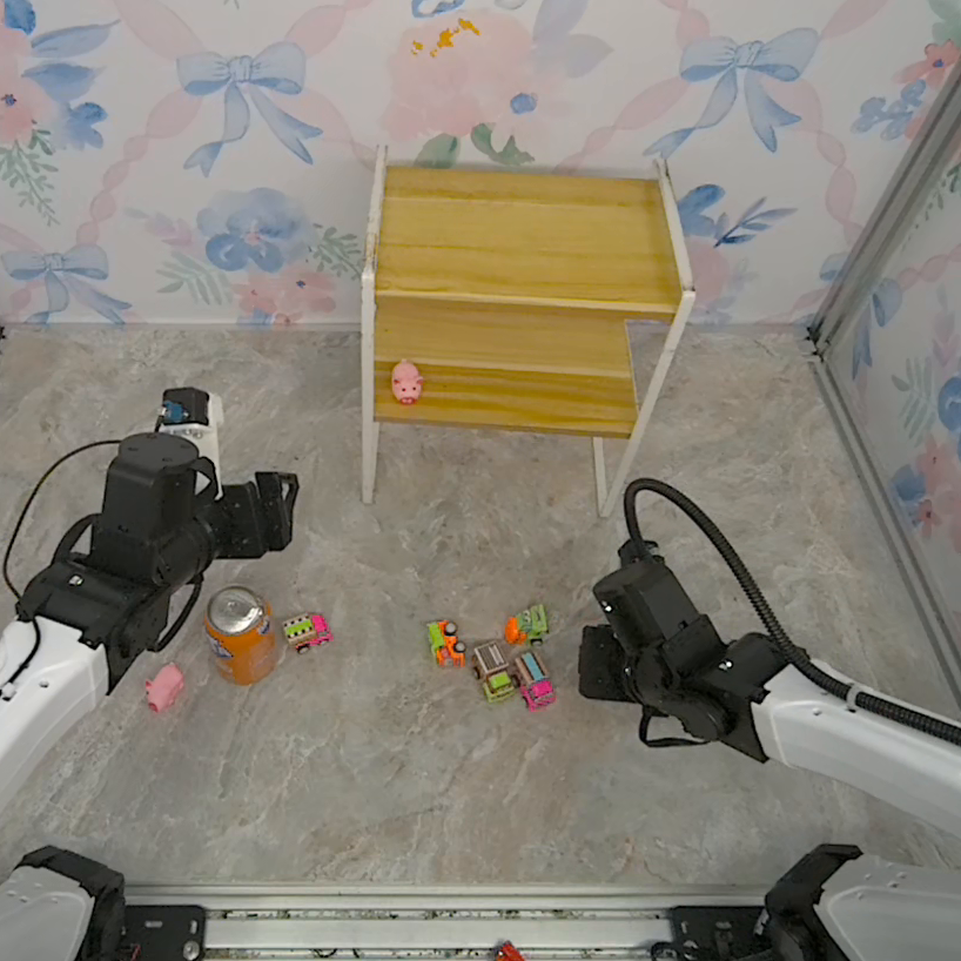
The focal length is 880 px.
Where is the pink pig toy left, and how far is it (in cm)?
(168, 683), 90.1 cm
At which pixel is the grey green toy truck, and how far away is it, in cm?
(496, 672), 88.8 cm
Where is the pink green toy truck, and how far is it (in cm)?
(304, 631), 91.7 cm
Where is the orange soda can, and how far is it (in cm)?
(239, 633), 83.6 cm
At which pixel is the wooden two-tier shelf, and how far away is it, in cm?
(551, 302), 79.7 cm
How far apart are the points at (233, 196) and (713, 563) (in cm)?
72.4
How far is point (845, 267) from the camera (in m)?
1.180
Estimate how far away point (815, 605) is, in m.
0.972
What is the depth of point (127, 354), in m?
1.213
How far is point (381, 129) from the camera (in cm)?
103.3
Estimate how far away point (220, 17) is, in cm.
92.9
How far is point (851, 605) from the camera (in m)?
0.971
